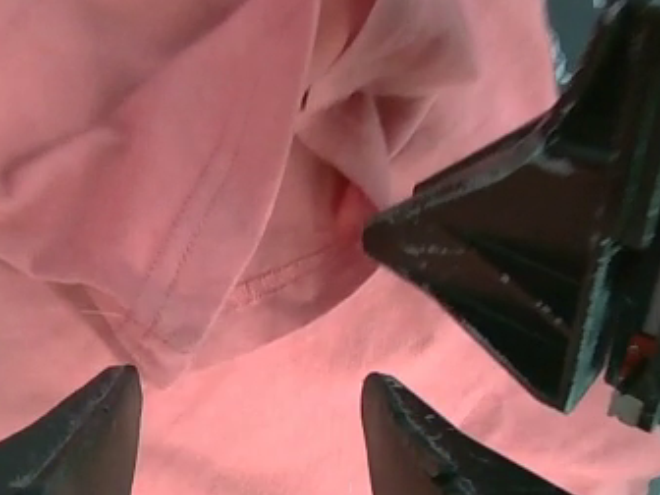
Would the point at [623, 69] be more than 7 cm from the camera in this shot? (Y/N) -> Y
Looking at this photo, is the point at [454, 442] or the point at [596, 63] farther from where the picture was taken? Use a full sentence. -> Seen from the camera, of the point at [454, 442] and the point at [596, 63] the further one is the point at [596, 63].
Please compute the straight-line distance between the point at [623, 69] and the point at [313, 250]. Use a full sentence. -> The Euclidean distance from the point at [623, 69] to the point at [313, 250] measures 12.8 cm.
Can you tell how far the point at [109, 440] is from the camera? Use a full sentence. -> The image puts the point at [109, 440] at a depth of 11.8 cm.
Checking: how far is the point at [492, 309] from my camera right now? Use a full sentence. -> From the lens, the point at [492, 309] is about 20.3 cm away.
